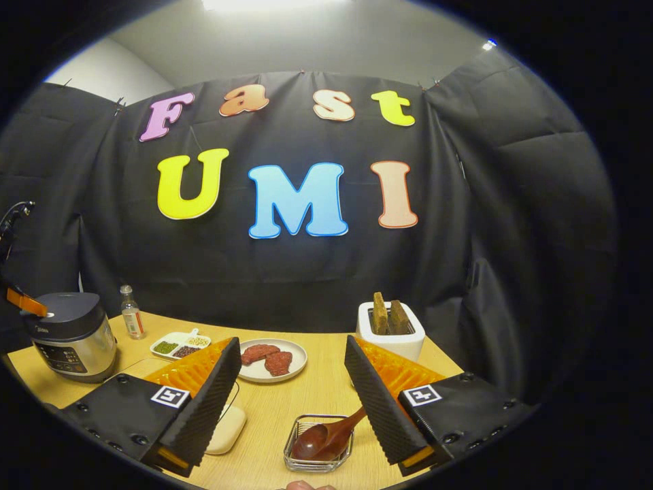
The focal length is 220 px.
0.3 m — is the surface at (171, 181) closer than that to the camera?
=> no
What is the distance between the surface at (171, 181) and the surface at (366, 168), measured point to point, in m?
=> 0.761 m
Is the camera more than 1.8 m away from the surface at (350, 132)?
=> no
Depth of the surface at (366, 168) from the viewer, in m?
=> 0.766 m
